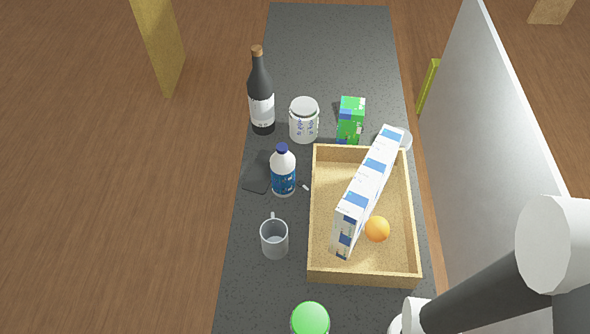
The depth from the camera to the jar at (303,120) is 43 in.
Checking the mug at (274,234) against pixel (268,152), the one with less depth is the mug at (274,234).
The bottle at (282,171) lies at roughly 38 in from the camera.
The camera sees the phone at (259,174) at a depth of 44 in.
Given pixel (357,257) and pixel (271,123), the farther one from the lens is pixel (271,123).
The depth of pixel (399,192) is 43 in.
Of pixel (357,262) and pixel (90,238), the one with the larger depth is pixel (90,238).
